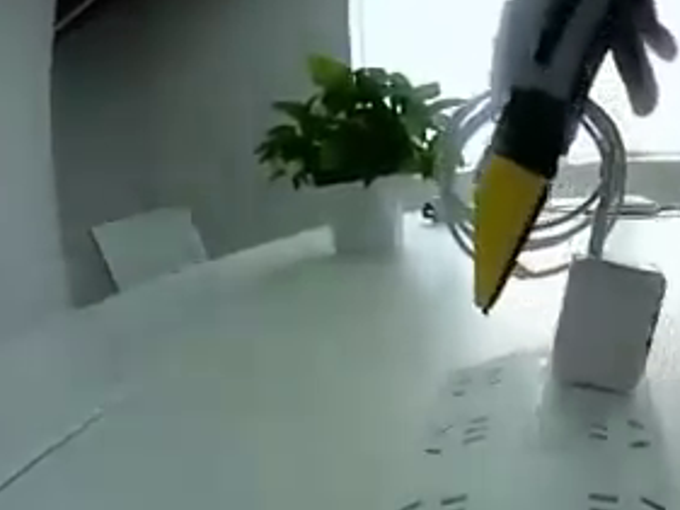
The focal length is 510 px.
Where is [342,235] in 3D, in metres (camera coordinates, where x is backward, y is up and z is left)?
(-0.915, 0.034, -0.004)

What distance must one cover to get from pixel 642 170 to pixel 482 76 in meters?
0.881

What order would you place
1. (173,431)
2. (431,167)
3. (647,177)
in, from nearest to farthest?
(173,431) < (431,167) < (647,177)

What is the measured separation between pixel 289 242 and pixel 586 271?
1181mm

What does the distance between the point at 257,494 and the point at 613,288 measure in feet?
0.547

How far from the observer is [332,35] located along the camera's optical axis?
2.472 metres

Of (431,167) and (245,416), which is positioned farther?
(431,167)

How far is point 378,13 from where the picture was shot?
2.452 meters

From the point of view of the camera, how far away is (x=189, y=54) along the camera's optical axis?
277.5 centimetres

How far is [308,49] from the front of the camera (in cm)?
252.6

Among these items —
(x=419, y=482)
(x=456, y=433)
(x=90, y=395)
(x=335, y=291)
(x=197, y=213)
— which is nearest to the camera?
(x=419, y=482)

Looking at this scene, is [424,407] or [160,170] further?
[160,170]

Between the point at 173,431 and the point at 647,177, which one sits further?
the point at 647,177

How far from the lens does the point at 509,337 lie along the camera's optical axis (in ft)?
1.087

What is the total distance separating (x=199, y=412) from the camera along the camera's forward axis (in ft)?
1.005

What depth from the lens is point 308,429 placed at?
256 millimetres

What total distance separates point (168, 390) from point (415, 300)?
244 mm

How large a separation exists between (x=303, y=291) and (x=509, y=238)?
497 mm

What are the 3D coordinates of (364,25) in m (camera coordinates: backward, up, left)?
(-2.494, 1.188, -0.048)

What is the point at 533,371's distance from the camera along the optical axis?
0.665 ft

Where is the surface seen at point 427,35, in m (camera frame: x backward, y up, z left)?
(-2.372, 1.099, -0.359)

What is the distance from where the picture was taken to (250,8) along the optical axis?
8.554 ft

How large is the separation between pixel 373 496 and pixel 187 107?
2.959 metres
